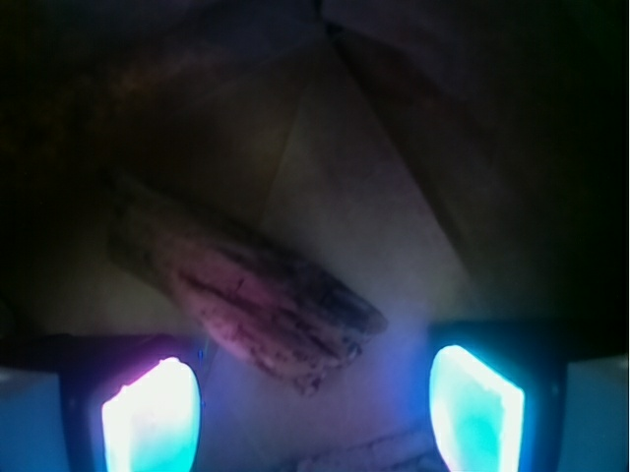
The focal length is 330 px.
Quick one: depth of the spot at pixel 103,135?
3.8 inches
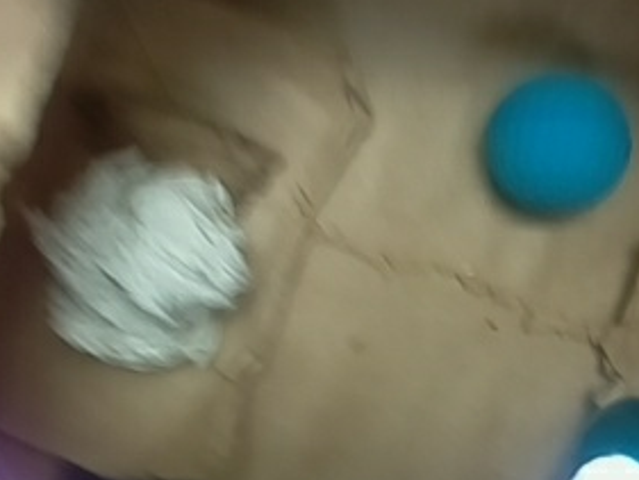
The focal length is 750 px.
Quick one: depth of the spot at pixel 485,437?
9.6 inches
